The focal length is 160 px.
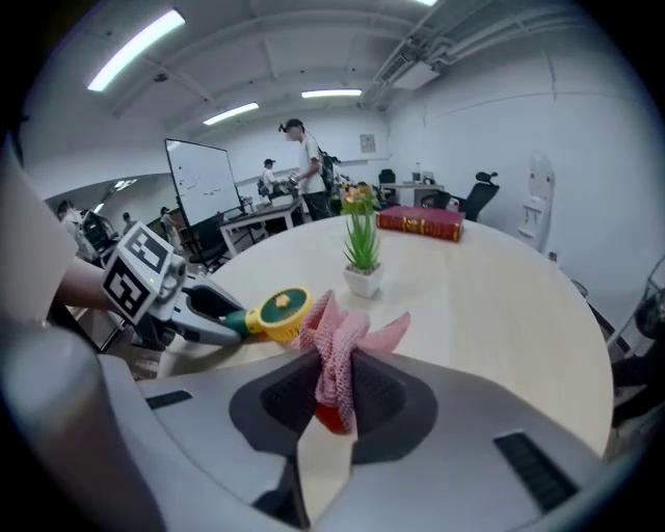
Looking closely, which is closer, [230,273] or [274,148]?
[230,273]

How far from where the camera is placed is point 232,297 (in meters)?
0.23

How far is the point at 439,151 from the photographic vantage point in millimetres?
2318

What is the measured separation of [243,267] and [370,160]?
509.1 cm

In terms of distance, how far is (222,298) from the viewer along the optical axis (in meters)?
0.22

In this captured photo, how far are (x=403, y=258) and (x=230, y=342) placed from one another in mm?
356

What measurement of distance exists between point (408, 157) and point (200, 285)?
4.65 m

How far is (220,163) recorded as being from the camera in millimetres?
1691

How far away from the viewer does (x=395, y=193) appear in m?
4.31

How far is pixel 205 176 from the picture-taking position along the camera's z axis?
140.9 cm

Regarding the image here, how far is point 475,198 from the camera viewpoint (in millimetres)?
1427

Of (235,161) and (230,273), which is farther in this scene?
(235,161)

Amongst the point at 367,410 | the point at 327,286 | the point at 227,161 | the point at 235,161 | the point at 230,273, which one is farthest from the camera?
the point at 235,161

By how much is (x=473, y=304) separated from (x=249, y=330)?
0.33 m

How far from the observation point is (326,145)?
146.27 inches

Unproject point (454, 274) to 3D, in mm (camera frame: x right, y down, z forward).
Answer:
(226, 10, 258)

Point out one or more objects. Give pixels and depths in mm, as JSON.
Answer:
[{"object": "pink cloth", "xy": [338, 348], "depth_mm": 92}]

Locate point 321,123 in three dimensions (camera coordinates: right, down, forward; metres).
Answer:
(-0.370, -3.974, 3.353)
